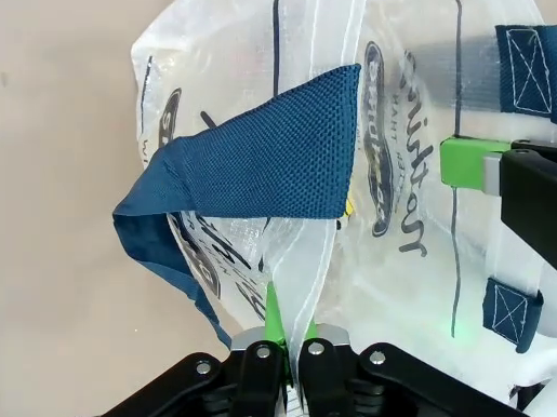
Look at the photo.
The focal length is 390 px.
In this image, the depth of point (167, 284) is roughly 40.5 cm.
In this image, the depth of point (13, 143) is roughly 31.0 cm.
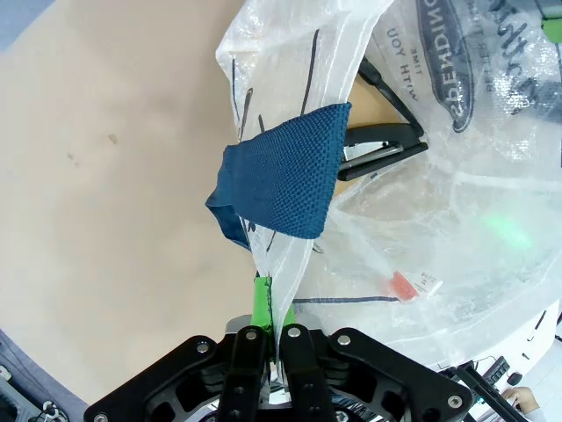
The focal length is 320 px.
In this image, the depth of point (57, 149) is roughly 30.4 cm.
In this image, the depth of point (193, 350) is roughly 9.8 cm.
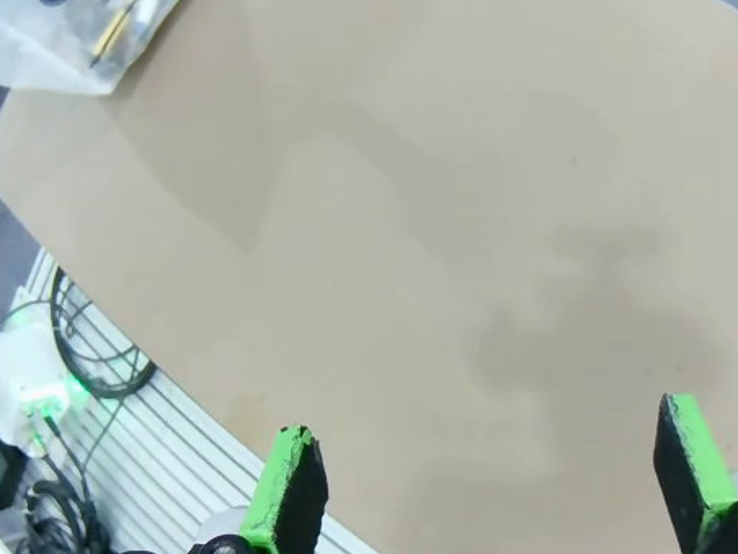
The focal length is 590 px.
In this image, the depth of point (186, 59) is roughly 61.1 cm.
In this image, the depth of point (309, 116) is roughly 56.2 cm.
